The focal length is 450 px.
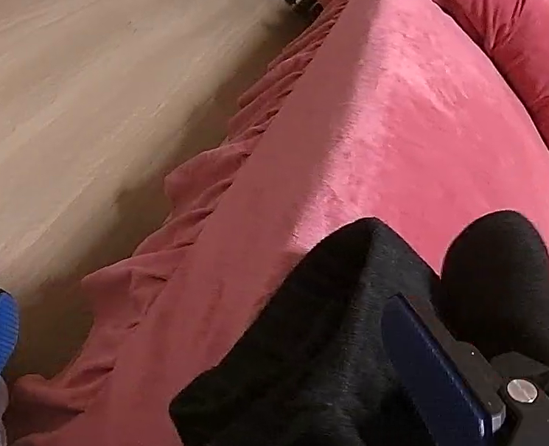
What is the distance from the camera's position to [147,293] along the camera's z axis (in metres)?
0.371

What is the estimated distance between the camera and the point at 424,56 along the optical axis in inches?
21.93

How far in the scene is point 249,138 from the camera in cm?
55.8

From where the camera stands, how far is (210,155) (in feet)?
1.809

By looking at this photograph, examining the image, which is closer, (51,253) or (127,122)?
(51,253)

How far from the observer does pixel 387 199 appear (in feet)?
1.079

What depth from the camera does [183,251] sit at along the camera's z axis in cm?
39.8

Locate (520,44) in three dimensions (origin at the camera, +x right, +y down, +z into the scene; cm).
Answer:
(60.5, -38.8, 90.0)

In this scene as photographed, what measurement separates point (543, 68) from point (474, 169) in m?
0.689

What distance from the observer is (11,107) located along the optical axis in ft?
2.043

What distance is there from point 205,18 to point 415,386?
1159 mm

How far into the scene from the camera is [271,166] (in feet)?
1.367

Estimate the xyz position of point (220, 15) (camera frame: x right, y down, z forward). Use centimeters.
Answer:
(-13.7, -57.1, 114.5)

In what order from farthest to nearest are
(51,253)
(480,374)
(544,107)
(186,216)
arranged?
1. (544,107)
2. (51,253)
3. (186,216)
4. (480,374)

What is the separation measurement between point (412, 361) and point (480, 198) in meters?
0.395

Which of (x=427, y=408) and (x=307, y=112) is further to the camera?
(x=307, y=112)

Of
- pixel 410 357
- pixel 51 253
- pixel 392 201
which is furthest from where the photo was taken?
pixel 51 253

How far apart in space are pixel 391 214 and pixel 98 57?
707mm

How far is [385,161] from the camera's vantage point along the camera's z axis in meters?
0.352

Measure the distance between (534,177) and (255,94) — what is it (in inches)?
20.61

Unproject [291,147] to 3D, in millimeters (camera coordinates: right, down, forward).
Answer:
(16, -69, 418)

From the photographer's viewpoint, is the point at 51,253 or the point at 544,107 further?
the point at 544,107

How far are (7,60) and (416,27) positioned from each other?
686mm
